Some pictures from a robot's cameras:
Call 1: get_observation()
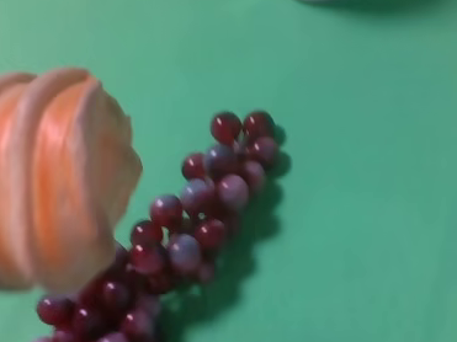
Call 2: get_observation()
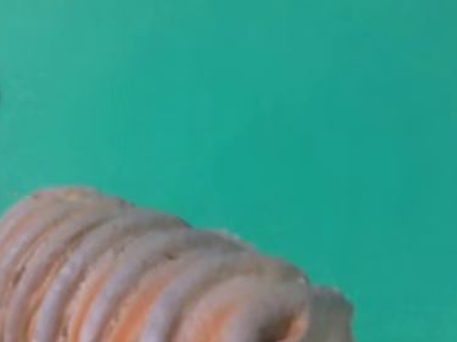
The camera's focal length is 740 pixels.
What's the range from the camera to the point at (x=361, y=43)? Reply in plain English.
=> The image puts the point at (x=361, y=43) at a depth of 31.9 centimetres.
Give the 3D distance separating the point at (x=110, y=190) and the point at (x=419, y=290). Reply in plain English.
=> A string stretched from the point at (x=110, y=190) to the point at (x=419, y=290) would measure 13.6 centimetres.
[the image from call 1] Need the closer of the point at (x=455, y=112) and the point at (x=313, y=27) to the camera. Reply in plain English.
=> Checking the point at (x=455, y=112) against the point at (x=313, y=27), the one with less depth is the point at (x=455, y=112).
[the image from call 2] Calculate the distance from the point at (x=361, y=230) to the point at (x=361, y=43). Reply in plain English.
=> Straight-line distance, the point at (x=361, y=230) to the point at (x=361, y=43): 8.4 centimetres.
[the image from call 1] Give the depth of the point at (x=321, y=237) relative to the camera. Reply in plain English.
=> By my estimate, the point at (x=321, y=237) is 40.6 centimetres from the camera.
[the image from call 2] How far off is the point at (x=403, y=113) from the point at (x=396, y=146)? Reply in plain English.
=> In the real scene, the point at (x=396, y=146) and the point at (x=403, y=113) are separated by 1.4 centimetres, point to point.
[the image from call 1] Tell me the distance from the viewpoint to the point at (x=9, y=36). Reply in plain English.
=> The point at (x=9, y=36) has a depth from the camera of 62.6 centimetres.
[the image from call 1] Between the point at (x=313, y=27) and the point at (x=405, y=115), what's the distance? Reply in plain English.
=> A string stretched from the point at (x=313, y=27) to the point at (x=405, y=115) would measure 10.4 centimetres.
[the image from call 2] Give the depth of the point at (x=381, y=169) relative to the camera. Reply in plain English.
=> Measured from the camera, the point at (x=381, y=169) is 29.5 centimetres away.
